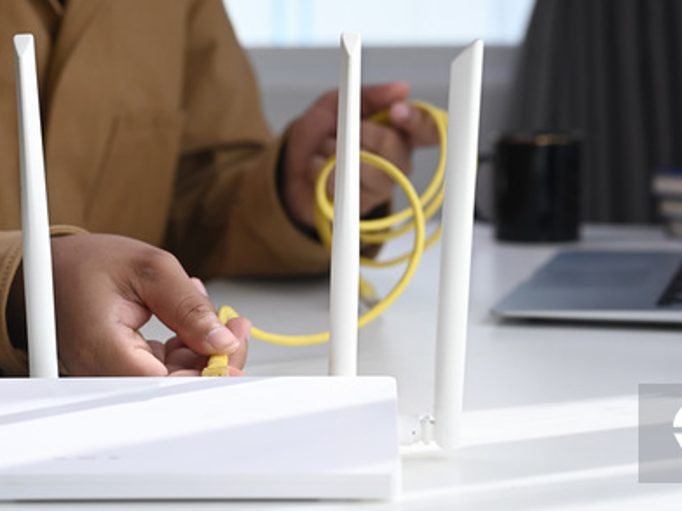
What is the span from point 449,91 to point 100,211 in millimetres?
677

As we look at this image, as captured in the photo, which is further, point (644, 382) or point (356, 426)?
point (644, 382)

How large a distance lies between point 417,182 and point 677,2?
1.18 m

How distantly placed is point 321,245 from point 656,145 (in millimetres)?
1188

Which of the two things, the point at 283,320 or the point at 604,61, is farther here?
the point at 604,61

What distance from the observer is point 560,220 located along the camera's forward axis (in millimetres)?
1311

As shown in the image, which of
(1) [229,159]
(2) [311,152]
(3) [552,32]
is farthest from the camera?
(3) [552,32]

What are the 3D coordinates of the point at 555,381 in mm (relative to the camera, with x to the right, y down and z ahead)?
(116, 68, 653)

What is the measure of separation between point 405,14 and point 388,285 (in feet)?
4.96

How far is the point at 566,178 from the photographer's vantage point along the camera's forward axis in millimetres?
1306

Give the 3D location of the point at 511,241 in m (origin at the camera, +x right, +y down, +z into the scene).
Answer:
(0.19, -0.02, 1.31)

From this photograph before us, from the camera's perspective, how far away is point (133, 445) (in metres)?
0.45

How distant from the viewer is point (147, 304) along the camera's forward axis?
555 millimetres

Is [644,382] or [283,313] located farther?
[283,313]

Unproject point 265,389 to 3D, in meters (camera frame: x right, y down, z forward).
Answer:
(-0.03, 0.05, 0.49)

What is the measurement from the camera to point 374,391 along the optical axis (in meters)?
0.49

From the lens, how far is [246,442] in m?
0.45

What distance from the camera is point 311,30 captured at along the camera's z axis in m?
2.47

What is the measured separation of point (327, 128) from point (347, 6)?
1.49 metres

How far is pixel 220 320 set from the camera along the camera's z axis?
0.56 m

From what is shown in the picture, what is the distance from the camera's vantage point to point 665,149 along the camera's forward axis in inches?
79.9

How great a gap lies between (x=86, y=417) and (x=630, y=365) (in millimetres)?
346

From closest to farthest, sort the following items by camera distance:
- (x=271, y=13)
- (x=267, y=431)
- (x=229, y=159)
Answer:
(x=267, y=431) < (x=229, y=159) < (x=271, y=13)
